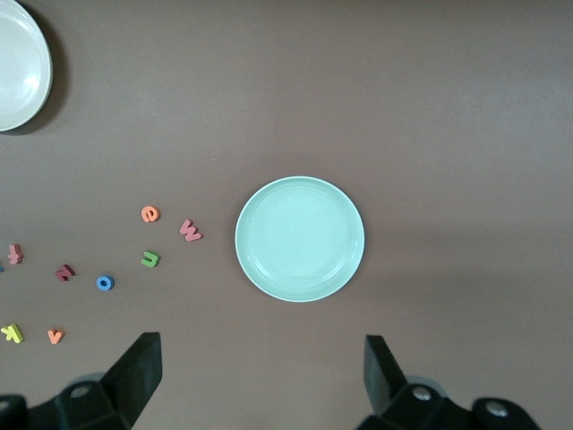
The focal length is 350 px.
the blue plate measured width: 20 cm
